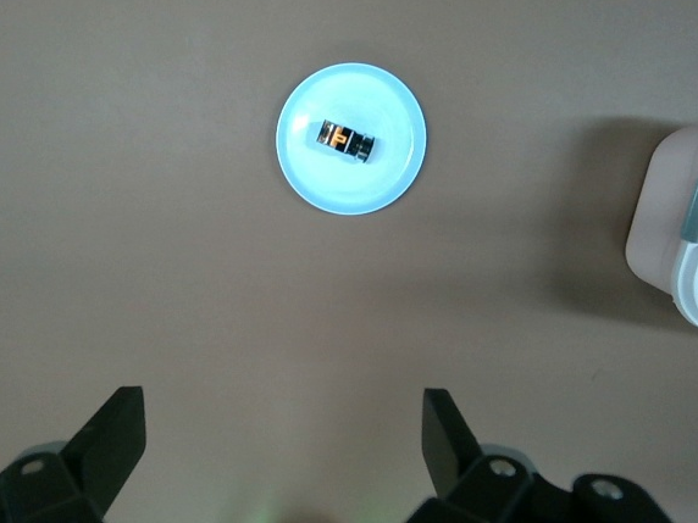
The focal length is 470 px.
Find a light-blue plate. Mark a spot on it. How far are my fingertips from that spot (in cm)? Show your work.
Where the fingertips would meet: at (284, 414), depth ≈ 16.4 cm
Light-blue plate: at (360, 96), depth ≈ 58.6 cm
Ahead = object depth - fingertip depth = 58.6 - 16.4 = 42.2 cm
Right of the fingertips ≈ 6.8 cm
Down from the fingertips ≈ -23.4 cm
Straight-line distance = √(ahead² + right² + down²) = √(42.2² + 6.8² + (-23.4)²) = 48.7 cm
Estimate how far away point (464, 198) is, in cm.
60.7
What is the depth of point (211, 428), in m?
0.688
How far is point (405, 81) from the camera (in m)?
0.587
